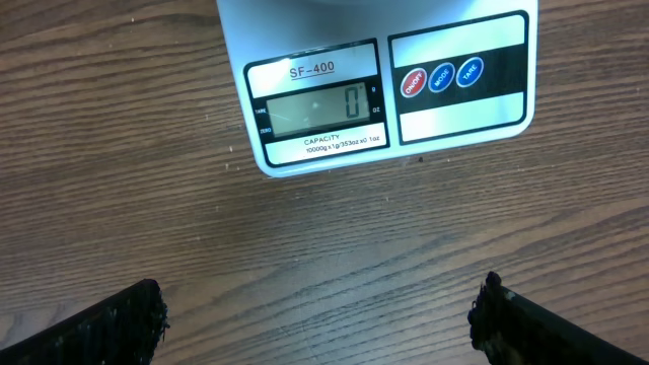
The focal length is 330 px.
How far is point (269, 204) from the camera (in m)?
0.203
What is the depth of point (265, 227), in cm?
20.6
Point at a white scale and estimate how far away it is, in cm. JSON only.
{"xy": [377, 80], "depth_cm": 16.8}
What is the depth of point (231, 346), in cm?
22.4
